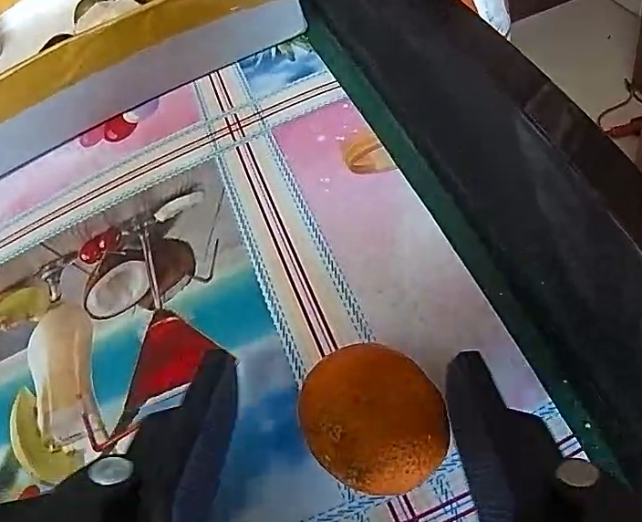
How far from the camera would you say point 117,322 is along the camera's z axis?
0.543 feet

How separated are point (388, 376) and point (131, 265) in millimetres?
105

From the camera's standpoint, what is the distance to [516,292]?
13.8 cm

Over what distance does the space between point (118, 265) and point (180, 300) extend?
31 mm

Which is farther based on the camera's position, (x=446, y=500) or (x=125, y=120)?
(x=125, y=120)

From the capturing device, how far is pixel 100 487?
7.4cm

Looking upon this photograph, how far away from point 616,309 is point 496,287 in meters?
0.03

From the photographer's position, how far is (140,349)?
158 millimetres

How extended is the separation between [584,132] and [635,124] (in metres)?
1.08

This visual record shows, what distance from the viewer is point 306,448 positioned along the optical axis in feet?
0.43

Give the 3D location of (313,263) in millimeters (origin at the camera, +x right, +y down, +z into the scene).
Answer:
(-2, 1, 160)

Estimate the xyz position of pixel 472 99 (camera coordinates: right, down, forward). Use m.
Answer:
(0.048, -0.051, 0.168)

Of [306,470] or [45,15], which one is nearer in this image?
[306,470]

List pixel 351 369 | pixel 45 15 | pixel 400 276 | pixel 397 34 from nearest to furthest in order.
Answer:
pixel 351 369
pixel 400 276
pixel 397 34
pixel 45 15

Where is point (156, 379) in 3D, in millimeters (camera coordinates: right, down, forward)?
(-46, 34, 151)

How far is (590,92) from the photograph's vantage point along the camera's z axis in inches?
44.22

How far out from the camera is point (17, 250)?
19.7 centimetres

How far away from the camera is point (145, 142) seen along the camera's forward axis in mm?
212

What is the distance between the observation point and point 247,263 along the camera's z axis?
16.6 cm

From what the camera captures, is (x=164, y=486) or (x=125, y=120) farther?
(x=125, y=120)

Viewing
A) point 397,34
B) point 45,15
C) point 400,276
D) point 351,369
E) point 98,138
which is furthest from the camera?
point 45,15

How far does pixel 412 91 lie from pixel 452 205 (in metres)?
0.05

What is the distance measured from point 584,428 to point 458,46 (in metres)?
0.14
